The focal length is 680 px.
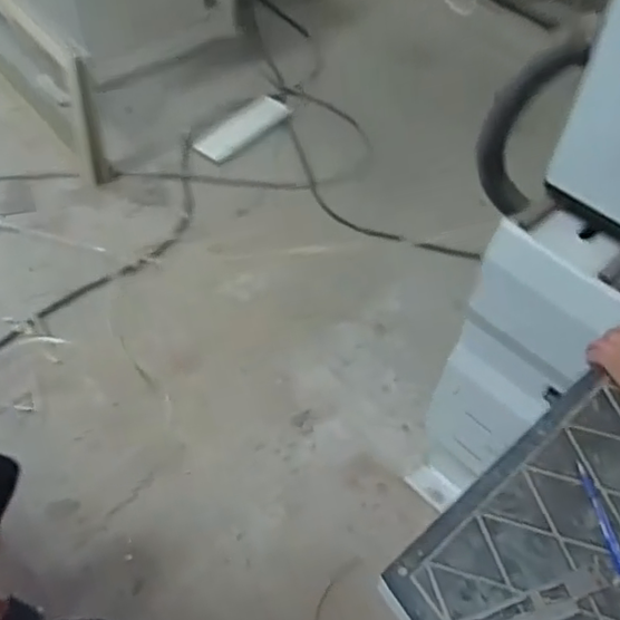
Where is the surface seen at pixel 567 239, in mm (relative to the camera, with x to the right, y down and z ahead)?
(425, -111, 1155)

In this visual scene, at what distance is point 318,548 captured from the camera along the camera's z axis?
4.979 feet

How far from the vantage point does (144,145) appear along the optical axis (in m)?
2.570

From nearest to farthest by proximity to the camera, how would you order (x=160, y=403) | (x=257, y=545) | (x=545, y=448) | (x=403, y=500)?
(x=545, y=448), (x=257, y=545), (x=403, y=500), (x=160, y=403)

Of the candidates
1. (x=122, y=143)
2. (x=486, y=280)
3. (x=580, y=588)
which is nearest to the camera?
(x=580, y=588)

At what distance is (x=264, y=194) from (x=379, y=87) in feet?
2.171

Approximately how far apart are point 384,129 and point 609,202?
63.61 inches

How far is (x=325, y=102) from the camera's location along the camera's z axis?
2.753 m

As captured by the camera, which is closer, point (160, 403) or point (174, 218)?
point (160, 403)

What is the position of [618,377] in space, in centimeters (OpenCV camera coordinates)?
(40.5, 9.1, 89.0)

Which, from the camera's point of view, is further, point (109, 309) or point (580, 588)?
point (109, 309)

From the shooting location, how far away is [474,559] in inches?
29.15

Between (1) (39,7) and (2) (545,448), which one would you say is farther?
(1) (39,7)

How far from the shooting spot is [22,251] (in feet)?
7.070

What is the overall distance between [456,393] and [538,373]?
0.759 feet

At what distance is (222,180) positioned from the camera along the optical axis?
2.462m

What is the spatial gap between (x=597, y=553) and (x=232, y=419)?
117.7 cm

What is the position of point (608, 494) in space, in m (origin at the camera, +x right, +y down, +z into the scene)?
(0.362, 0.224, 0.798)

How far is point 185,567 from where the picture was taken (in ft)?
4.903

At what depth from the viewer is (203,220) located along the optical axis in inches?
89.35

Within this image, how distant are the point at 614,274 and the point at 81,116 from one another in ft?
5.710

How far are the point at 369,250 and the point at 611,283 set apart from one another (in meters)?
1.163

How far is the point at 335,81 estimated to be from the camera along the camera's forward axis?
108.70 inches
